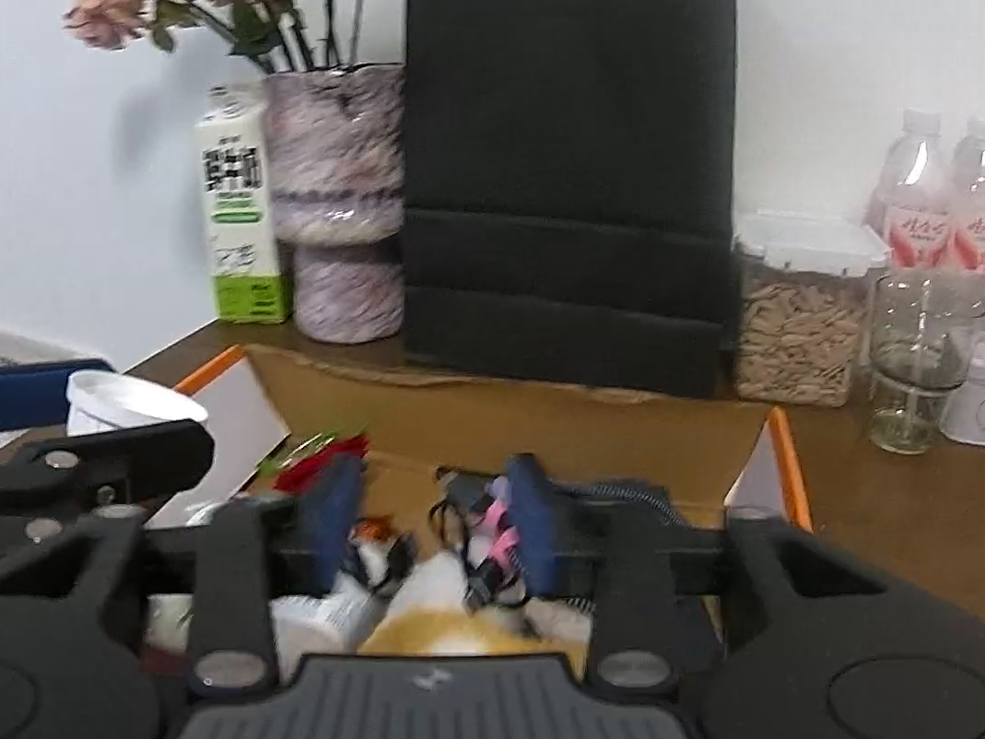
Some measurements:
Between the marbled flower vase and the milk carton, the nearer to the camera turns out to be the marbled flower vase.
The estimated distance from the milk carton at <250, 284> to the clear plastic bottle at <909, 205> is 23.5 inches.
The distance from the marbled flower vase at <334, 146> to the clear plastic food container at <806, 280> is 14.9 inches.
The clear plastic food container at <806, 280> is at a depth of 17.2 inches.
